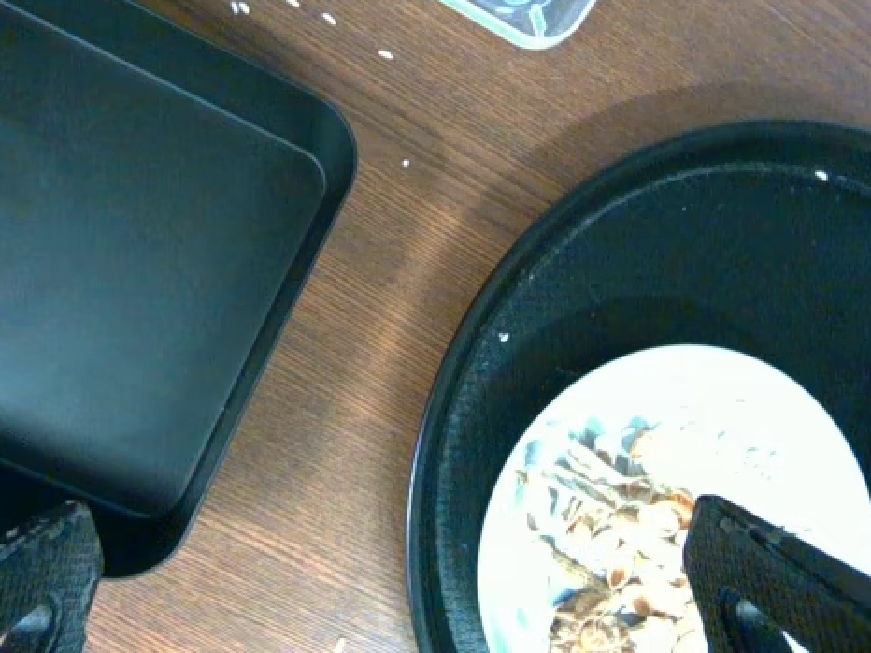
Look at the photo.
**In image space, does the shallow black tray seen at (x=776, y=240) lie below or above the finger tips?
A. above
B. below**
A

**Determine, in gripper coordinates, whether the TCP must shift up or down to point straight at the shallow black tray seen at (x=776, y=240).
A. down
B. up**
A

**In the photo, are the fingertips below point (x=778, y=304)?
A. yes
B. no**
A

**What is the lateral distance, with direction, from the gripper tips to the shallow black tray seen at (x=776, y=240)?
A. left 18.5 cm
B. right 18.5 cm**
B

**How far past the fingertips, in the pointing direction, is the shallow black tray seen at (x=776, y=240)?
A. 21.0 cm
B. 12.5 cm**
A

